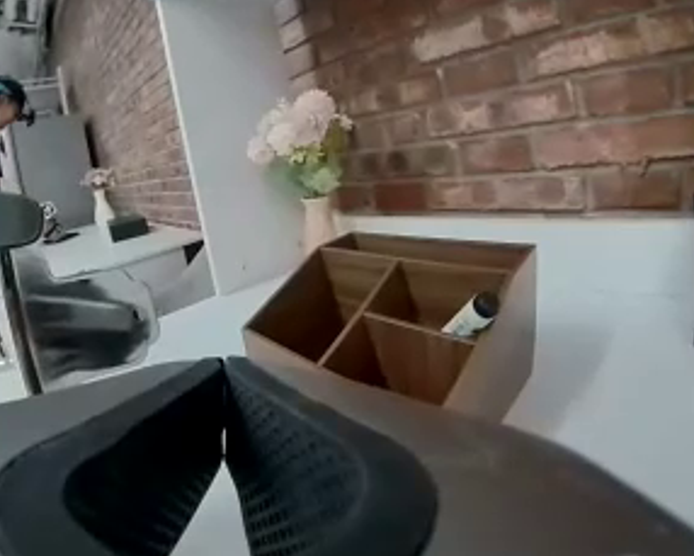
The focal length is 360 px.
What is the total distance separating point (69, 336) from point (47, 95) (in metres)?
3.47

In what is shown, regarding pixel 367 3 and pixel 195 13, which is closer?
pixel 195 13

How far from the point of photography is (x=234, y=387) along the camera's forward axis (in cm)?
10.4

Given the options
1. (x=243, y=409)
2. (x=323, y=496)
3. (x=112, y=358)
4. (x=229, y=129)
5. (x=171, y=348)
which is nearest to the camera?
(x=323, y=496)

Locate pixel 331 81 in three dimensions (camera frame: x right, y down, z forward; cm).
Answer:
(-1.4, -37.1, 64.5)

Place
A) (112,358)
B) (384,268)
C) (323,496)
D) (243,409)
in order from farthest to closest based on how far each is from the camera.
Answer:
(384,268) > (112,358) > (243,409) > (323,496)

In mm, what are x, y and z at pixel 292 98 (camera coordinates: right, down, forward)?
(-88, -330, 623)

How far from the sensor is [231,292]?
0.60 meters

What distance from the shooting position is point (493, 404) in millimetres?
271

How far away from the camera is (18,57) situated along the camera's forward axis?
2.24 m

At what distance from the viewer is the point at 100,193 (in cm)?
150.2

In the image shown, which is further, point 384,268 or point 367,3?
point 367,3

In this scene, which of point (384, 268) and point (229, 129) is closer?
point (384, 268)

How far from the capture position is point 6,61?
2.22 meters

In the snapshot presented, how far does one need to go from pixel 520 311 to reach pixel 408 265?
0.301 feet

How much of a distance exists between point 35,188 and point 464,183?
2.48 metres

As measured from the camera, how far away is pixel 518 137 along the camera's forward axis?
49.8 cm

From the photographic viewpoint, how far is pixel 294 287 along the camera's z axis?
0.36m

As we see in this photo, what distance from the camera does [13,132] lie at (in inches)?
61.71

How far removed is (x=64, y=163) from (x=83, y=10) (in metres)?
1.05

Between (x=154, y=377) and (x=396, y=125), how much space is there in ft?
1.98

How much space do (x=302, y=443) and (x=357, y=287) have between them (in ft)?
0.93

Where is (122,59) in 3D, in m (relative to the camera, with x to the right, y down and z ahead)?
(-0.994, -0.987, 1.254)
